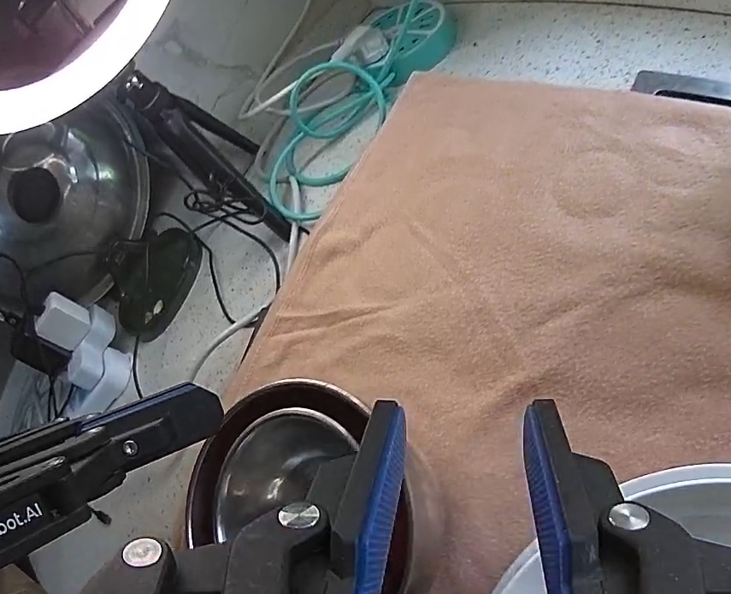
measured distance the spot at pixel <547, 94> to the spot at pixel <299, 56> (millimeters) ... 304
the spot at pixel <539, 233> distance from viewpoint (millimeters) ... 305
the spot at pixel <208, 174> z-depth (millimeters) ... 445
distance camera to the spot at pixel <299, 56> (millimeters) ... 543
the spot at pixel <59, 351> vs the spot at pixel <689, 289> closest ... spot at pixel <689, 289>
